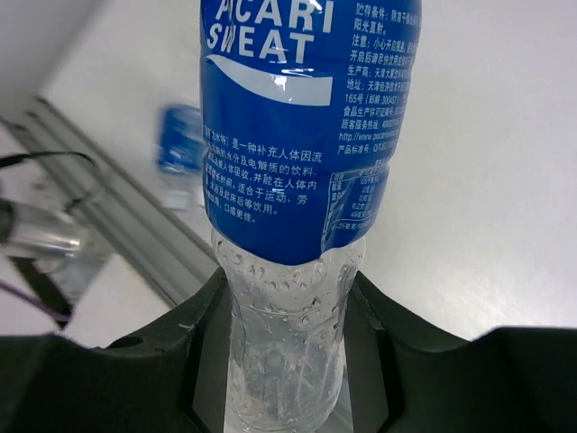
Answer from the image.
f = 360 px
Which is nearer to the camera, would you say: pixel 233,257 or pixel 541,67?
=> Pixel 233,257
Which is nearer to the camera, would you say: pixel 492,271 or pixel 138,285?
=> Pixel 492,271
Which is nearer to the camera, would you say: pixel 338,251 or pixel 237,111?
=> Pixel 237,111
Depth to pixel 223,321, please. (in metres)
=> 0.110 metres
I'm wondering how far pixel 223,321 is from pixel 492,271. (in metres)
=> 0.275 metres
